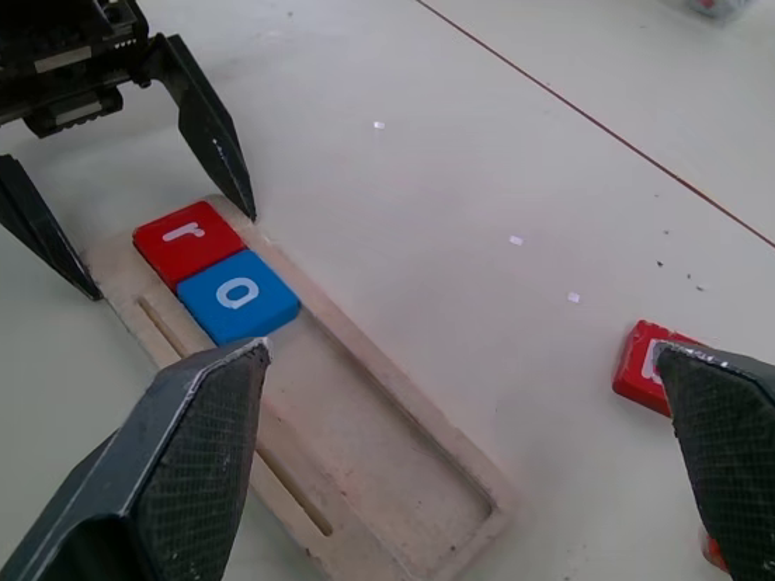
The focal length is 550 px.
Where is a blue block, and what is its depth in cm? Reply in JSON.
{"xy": [239, 301], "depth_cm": 19.2}
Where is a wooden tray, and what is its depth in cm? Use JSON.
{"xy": [388, 497], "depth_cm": 16.3}
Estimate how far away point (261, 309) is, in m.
0.19
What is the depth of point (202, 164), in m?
0.22
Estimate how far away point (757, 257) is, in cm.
23.1
